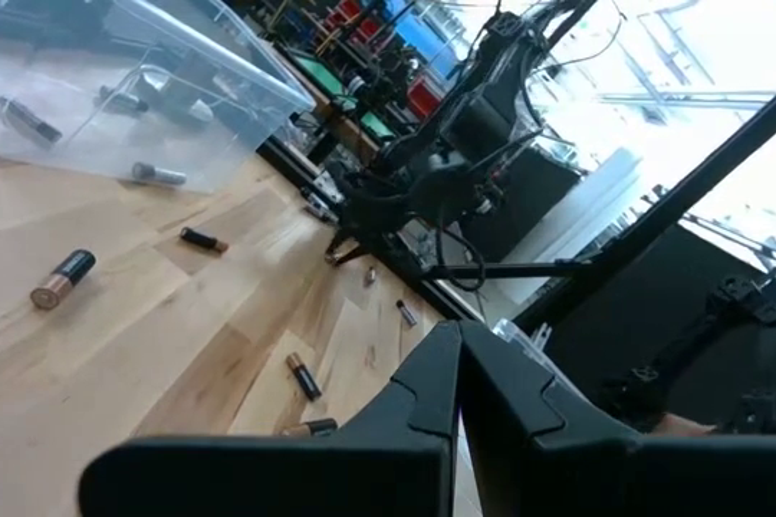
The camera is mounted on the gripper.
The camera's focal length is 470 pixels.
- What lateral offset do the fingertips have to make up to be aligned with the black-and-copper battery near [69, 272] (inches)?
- 8.8 in to the left
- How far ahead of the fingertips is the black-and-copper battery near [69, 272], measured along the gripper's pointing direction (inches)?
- 6.4 in
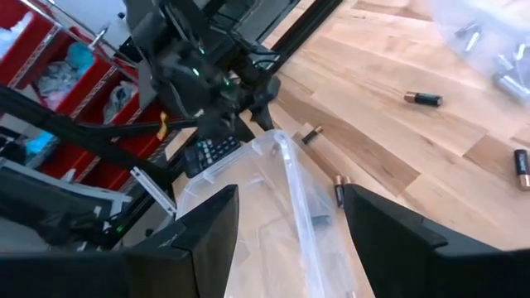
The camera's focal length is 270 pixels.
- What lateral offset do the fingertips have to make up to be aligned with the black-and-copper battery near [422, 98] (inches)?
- 8.0 in to the right
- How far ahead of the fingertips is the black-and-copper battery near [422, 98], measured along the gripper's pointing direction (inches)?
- 11.1 in
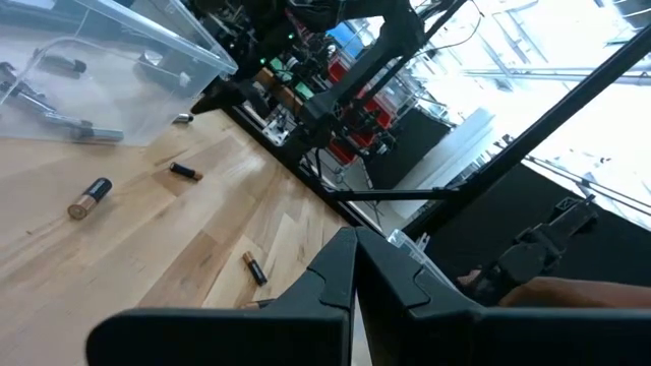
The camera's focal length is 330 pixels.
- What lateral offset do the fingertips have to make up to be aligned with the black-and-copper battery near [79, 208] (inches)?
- 8.4 in to the left
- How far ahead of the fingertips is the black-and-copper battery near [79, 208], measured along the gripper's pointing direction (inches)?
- 5.8 in
